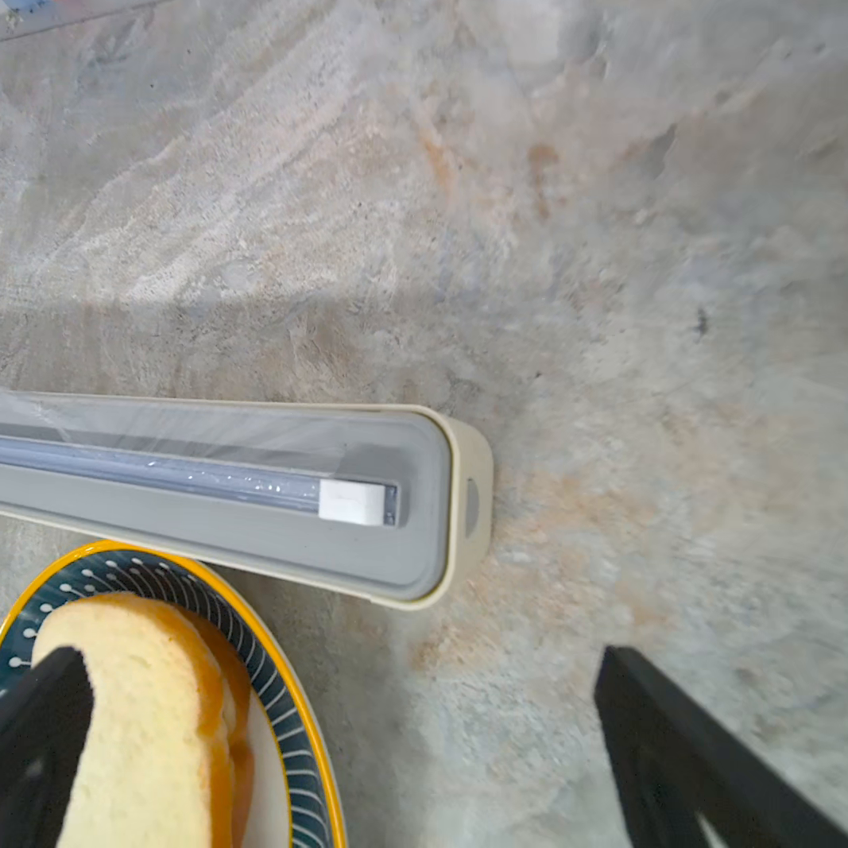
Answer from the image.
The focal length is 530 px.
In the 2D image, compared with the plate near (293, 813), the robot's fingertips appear higher.
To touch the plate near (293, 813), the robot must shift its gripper 23 mm to the left, 132 mm down and 43 mm forward.
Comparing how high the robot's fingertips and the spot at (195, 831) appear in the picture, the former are higher.
